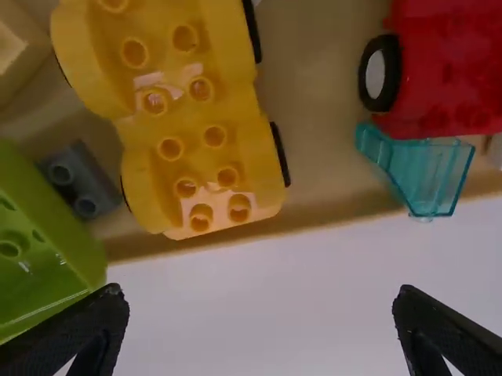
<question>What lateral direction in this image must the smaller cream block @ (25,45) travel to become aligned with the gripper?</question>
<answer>right</answer>
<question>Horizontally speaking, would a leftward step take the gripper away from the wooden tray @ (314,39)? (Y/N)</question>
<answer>Y</answer>
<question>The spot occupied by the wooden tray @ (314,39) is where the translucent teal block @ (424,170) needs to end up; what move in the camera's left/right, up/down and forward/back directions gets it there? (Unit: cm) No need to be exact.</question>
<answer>4cm to the left; 5cm up; 0cm forward</answer>
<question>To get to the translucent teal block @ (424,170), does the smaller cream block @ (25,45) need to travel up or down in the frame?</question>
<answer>down</answer>
